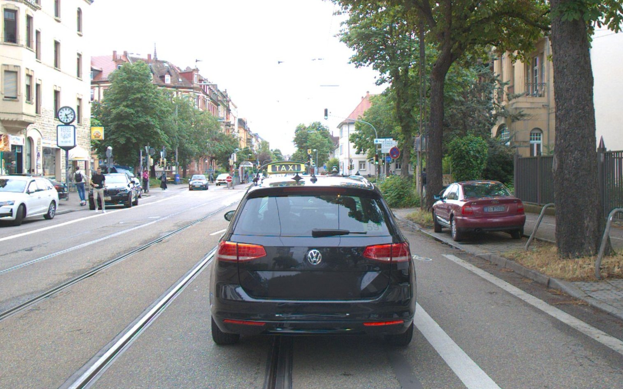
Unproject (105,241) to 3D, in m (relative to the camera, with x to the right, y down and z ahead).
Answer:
(-4.75, 1.02, 15.34)

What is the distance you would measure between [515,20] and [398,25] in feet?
14.2

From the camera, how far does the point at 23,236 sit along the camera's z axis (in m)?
17.4

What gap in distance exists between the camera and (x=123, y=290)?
8.80 m

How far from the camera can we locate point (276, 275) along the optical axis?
199 inches

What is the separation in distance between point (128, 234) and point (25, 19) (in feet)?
91.1

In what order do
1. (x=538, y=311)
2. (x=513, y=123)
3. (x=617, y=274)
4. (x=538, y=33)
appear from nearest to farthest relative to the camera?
(x=538, y=311) < (x=617, y=274) < (x=538, y=33) < (x=513, y=123)

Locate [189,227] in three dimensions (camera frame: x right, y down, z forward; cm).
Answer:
(-347, 90, 1900)

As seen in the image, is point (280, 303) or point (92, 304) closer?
point (280, 303)

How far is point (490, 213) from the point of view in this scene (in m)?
15.7

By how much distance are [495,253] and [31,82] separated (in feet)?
117

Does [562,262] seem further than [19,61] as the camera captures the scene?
No

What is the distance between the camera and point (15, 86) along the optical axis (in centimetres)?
3906

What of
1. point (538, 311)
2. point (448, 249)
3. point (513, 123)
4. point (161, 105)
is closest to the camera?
point (538, 311)

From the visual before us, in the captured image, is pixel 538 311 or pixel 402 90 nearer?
pixel 538 311

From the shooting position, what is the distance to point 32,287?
9.09 m

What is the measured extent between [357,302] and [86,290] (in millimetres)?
5069

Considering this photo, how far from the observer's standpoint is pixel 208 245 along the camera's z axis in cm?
1449

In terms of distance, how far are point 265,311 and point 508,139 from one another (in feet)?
124

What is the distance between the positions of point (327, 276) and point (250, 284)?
0.59 metres

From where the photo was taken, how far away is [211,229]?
18.2 metres

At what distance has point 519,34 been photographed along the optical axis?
23843 mm

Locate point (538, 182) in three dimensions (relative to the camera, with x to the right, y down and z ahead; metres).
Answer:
(8.35, -0.42, 24.35)
